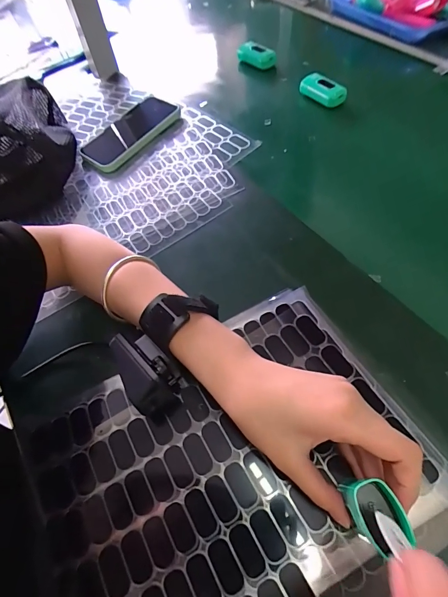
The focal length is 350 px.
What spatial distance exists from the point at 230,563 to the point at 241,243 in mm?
276

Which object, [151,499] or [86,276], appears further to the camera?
[86,276]

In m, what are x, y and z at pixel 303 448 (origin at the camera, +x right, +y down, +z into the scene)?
(0.049, 0.092, 0.216)

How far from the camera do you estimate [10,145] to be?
43.6 centimetres

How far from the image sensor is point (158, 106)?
510 mm

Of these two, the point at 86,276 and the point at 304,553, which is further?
the point at 86,276

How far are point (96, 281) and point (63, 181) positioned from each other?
0.208m

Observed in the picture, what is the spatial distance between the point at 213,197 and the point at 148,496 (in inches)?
12.42

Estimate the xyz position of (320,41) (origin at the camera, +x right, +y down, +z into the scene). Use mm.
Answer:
(194, -518, 706)

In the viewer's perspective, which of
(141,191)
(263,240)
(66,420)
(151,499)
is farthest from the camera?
(141,191)

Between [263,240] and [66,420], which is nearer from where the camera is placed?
[66,420]

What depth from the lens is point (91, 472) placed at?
10.65 inches

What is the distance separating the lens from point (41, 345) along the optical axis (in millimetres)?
344

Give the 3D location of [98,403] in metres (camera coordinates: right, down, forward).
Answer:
(-0.107, 0.089, 0.298)

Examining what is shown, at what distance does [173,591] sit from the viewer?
227 mm

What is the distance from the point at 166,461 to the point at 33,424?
122 mm

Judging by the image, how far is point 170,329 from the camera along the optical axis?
26.1 cm

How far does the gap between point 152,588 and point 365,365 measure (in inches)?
8.74

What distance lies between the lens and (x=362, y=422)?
197 mm

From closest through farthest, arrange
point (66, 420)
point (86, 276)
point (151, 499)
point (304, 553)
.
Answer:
point (304, 553), point (151, 499), point (66, 420), point (86, 276)

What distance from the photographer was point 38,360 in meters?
0.335

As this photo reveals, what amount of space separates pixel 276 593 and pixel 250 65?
2.289 ft

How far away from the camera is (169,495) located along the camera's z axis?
0.838 ft
